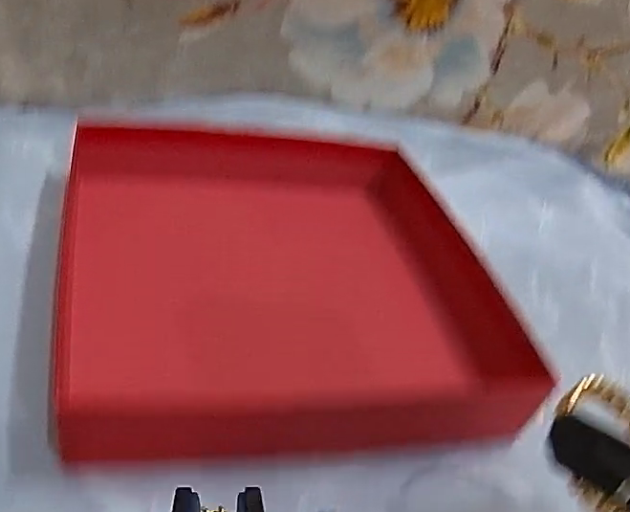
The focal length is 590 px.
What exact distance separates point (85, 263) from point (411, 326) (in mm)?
199

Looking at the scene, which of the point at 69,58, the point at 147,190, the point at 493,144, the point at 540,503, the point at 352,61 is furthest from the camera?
the point at 493,144

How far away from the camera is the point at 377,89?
22.97 inches

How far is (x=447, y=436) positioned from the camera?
27.5cm

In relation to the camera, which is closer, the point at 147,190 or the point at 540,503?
the point at 540,503

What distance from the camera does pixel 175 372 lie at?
279 millimetres

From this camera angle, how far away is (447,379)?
329mm

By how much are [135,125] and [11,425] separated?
22.6cm

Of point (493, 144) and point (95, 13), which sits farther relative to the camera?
point (493, 144)

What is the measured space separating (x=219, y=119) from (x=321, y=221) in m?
0.151

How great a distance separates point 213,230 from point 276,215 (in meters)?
0.052

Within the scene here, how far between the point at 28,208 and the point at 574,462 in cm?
33.9

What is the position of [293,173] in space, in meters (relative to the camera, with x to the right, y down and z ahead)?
(-0.015, -0.062, 0.440)

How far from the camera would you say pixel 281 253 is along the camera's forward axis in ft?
1.257

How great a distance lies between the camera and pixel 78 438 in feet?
0.673

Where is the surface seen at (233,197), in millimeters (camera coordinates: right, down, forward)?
(-58, -43, 421)

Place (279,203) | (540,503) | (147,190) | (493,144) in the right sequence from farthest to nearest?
(493,144) > (279,203) > (147,190) > (540,503)

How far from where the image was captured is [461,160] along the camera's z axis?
1.742ft

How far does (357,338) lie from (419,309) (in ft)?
0.193

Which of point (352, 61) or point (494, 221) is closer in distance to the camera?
point (494, 221)

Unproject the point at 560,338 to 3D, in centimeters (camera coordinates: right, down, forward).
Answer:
(18.0, 5.3, 39.8)

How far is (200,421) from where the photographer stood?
8.49 inches

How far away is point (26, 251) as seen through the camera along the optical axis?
317 mm
